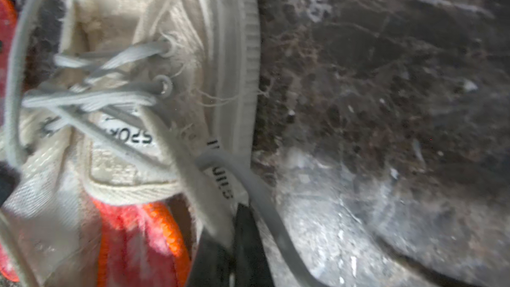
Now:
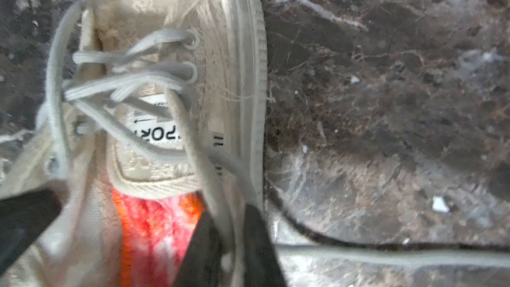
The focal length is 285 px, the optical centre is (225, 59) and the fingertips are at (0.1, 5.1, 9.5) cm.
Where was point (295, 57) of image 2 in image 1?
[380, 55]
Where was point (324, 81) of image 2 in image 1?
[423, 87]
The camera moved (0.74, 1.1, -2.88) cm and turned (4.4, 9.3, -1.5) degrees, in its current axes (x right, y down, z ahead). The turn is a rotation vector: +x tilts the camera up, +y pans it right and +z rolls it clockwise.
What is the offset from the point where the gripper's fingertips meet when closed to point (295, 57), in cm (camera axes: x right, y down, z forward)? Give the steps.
In image 1: (380, 55)
Lens distortion: small
Without the rotation = (380, 55) rotated by (-4.4, -9.3, 1.5) degrees = (325, 80)
Shift in x = 325 - 295 = 30 px
Pixels from centre = 325 - 225 = 100 px
Depth = (focal length × move right - pixels from centre × move ahead) / shift = (285 × 0.74 - 100 × (-2.88)) / 30 = (210.9 - (-288)) / 30 = 498.9 / 30 = 16.6 cm
Right of the camera = (x - centre x) × depth / focal length = (295 - 225) × 16.6 / 285 = 4.1 cm
Down from the camera = (y - centre y) × depth / focal length = (57 - 59) × 16.6 / 285 = -0.1 cm
Offset = (right, down, depth) - fingertips = (4.1, -0.1, 16.6) - (0.1, 5.1, 9.5) = (4.0, -5.2, 7.1) cm
Between the fingers? no
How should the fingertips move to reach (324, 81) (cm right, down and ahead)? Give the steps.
In image 1: (423, 87)
Lens distortion: small
Without the rotation = (423, 87) rotated by (-4.4, -9.3, 1.5) degrees = (362, 110)
Shift in x = 362 - 324 = 38 px
Pixels from centre = 362 - 225 = 137 px
Depth = (focal length × move right - pixels from centre × move ahead) / shift = (285 × 0.74 - 137 × (-2.88)) / 38 = (210.9 - (-394.56)) / 38 = 605.46 / 38 = 15.9 cm
Right of the camera = (x - centre x) × depth / focal length = (324 - 225) × 15.9 / 285 = 5.5 cm
Down from the camera = (y - centre y) × depth / focal length = (81 - 59) × 15.9 / 285 = 1.2 cm
Offset = (right, down, depth) - fingertips = (5.5, 1.2, 15.9) - (0.1, 5.1, 9.5) = (5.4, -3.9, 6.4) cm
Between the fingers? no
